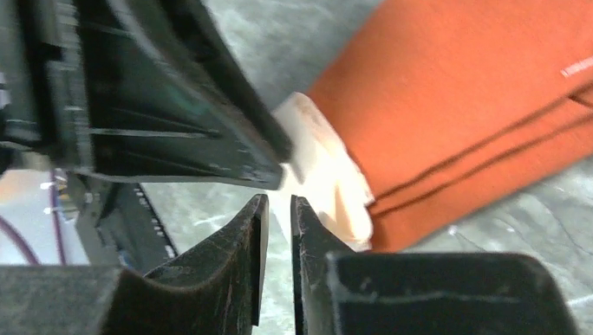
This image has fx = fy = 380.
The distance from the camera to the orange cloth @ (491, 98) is 0.129 m.
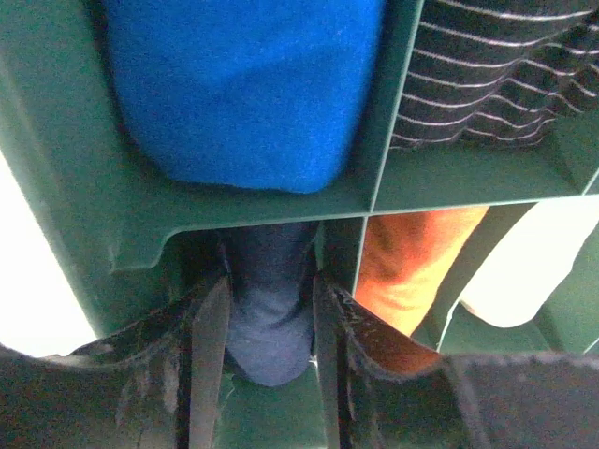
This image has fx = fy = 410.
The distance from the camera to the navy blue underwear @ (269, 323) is 0.145 m.
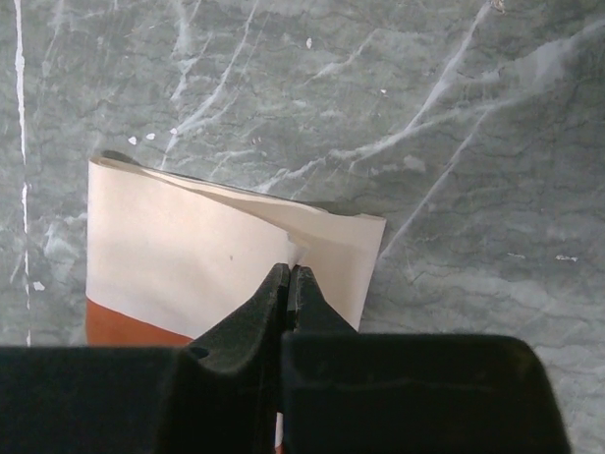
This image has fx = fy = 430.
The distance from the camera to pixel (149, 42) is 0.187 m.
